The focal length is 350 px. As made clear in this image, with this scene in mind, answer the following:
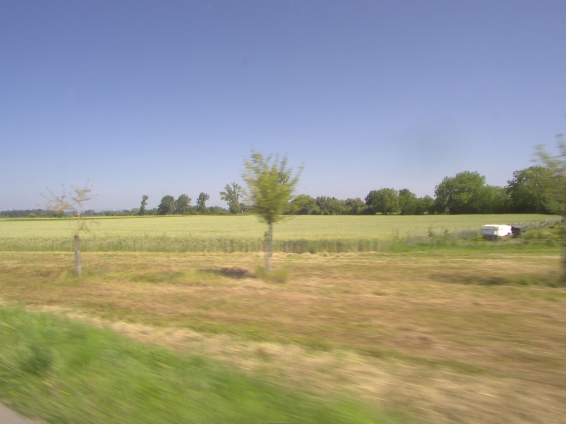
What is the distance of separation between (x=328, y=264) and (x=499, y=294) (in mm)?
6877

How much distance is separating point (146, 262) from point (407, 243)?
14864 mm

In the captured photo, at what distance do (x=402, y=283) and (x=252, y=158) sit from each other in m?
5.82

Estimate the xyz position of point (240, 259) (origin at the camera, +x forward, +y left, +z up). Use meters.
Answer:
(16.51, 2.04, -2.18)

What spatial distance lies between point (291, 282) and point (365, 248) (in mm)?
9268

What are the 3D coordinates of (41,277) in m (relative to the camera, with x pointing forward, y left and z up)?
(12.51, 8.86, -2.30)

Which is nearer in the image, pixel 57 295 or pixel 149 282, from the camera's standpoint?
pixel 57 295

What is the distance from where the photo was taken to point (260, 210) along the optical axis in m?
10.9

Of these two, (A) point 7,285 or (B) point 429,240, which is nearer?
(A) point 7,285

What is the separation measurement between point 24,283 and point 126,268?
128 inches

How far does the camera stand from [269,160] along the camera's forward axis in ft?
34.8

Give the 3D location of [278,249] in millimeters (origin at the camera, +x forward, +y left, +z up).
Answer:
(18783, 241, -1954)

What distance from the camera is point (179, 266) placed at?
14.2 meters

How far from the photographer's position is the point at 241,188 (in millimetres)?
11094

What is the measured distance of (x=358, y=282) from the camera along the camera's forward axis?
10.6m

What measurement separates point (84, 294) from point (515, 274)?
13573 mm

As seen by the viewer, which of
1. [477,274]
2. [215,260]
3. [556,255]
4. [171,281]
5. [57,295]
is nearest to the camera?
[57,295]

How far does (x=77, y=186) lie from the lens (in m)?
12.3

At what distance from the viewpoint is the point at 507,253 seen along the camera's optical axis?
18.2 meters

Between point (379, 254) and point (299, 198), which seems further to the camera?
point (379, 254)

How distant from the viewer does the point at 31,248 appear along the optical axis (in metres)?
21.2

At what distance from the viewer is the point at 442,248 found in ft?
64.5

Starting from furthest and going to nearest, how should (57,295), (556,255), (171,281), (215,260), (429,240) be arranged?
(429,240) > (556,255) > (215,260) > (171,281) > (57,295)
